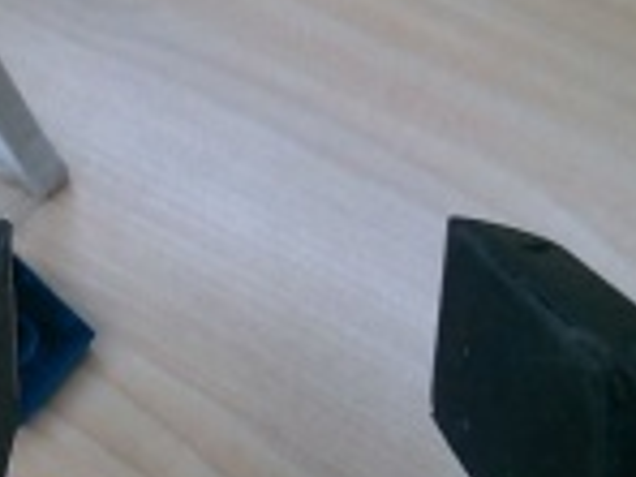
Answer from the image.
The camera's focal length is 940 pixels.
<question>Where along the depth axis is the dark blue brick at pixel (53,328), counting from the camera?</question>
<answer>225 millimeters</answer>
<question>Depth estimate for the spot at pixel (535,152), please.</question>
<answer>266 millimeters</answer>
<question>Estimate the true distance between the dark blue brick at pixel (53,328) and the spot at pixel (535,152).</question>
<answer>137 millimeters</answer>
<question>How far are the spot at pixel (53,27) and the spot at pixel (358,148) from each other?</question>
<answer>103 millimeters</answer>
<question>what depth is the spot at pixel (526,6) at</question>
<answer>288 millimeters</answer>
